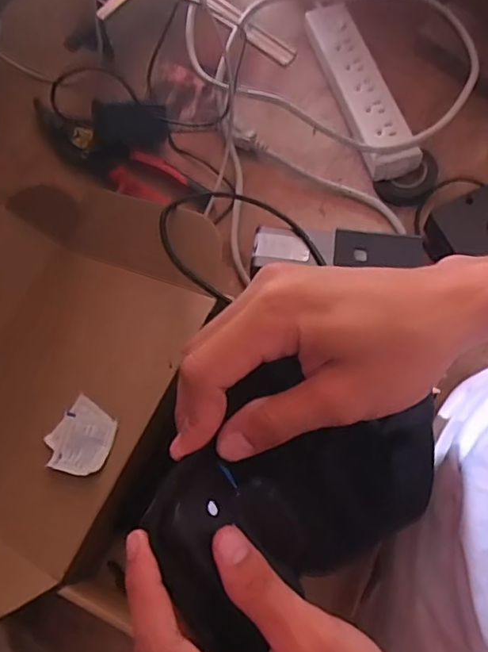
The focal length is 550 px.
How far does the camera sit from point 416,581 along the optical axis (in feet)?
1.247

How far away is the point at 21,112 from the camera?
0.672m

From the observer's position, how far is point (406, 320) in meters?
0.232

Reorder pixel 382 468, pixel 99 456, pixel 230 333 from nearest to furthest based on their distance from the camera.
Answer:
pixel 230 333 < pixel 382 468 < pixel 99 456

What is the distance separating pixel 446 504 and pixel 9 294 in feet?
1.536

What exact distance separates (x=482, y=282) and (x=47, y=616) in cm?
44.7

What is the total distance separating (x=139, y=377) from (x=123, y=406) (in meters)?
0.028

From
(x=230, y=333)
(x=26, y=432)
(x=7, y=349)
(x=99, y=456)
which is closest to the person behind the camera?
(x=230, y=333)

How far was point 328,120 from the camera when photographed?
0.643 m

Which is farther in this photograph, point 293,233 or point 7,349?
point 7,349

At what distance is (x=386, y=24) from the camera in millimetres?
637

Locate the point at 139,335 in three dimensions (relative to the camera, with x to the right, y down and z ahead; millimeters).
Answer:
(-93, 8, 494)

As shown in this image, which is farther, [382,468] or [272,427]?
[382,468]

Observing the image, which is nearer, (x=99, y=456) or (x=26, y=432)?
(x=99, y=456)

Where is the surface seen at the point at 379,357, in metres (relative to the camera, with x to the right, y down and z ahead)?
(0.056, 0.013, 0.227)

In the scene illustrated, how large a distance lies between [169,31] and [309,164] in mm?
234

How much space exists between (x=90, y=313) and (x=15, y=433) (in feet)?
0.417

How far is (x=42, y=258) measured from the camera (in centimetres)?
60.4

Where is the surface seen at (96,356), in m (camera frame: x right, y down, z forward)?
(-0.133, 0.028, 0.502)

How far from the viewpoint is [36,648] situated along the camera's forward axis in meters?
0.436

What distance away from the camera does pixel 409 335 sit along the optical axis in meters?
0.230

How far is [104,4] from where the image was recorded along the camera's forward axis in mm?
634

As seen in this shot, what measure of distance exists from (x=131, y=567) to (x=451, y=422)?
0.951 ft
